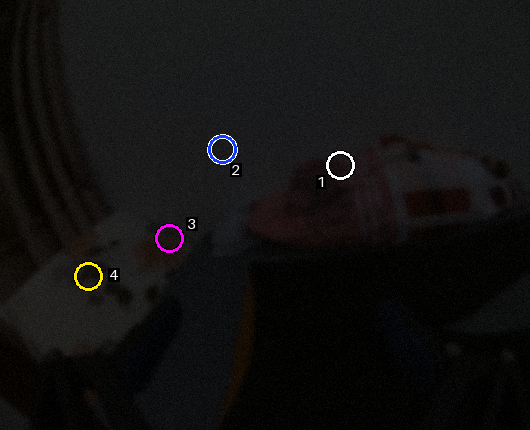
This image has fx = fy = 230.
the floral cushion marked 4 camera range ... 484mm
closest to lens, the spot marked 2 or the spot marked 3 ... the spot marked 2
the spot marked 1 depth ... 564mm
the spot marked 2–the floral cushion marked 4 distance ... 511mm
